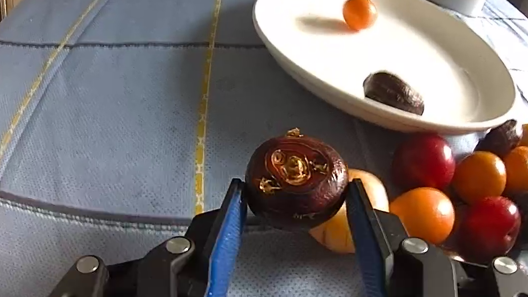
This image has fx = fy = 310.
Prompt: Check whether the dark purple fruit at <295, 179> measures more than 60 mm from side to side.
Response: No

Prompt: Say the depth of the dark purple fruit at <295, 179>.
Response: 0.111 m

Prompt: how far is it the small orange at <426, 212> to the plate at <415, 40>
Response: 0.236 m

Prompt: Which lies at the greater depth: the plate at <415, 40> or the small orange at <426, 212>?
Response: The plate

